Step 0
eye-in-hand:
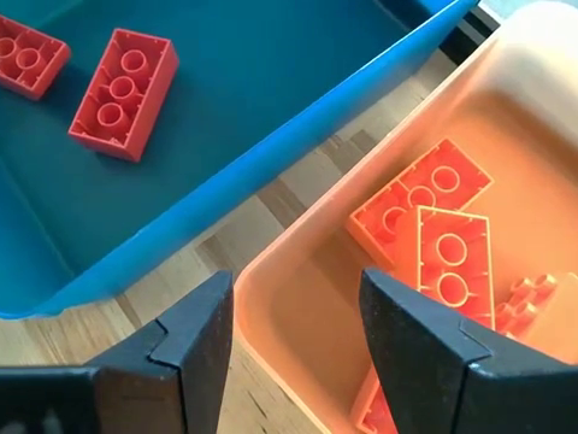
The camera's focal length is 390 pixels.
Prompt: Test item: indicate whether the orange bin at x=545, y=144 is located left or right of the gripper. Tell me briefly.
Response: My answer: right.

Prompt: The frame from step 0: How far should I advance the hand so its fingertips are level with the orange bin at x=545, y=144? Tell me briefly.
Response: About 0.11 m along the axis.

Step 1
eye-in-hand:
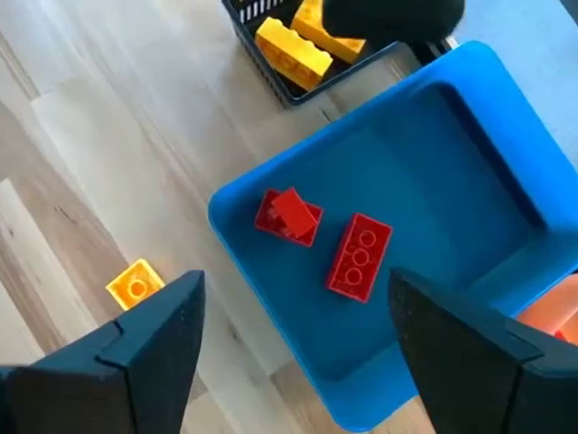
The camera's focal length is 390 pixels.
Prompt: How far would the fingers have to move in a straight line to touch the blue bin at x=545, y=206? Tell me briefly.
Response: approx 0.33 m

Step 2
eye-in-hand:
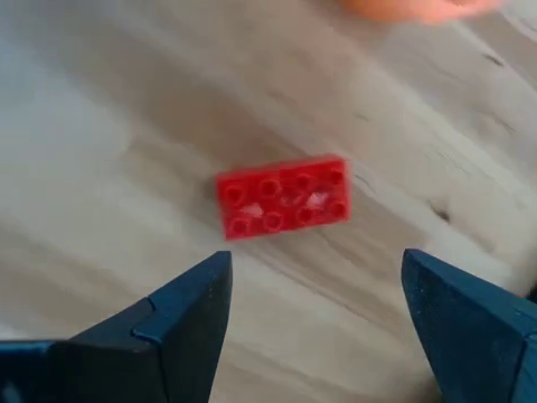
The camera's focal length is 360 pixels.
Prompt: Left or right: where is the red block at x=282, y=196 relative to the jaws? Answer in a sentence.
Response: For the red block at x=282, y=196, it's left.

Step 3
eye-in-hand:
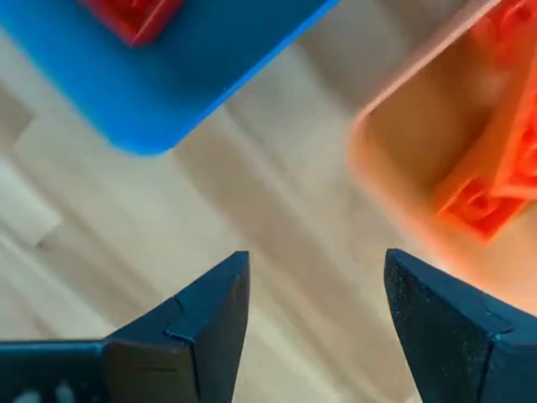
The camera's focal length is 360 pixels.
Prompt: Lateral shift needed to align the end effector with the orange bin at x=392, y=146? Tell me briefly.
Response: Maybe 0.05 m to the right.

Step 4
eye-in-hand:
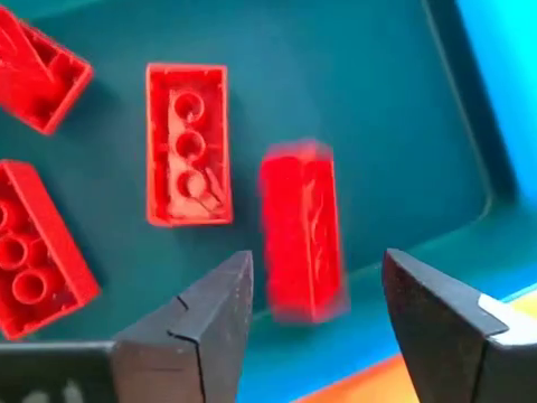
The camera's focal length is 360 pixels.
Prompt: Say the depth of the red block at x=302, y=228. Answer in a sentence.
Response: It's 0.14 m away.

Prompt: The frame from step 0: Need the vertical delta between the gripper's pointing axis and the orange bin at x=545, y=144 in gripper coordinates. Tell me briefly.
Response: Just 0.02 m up.

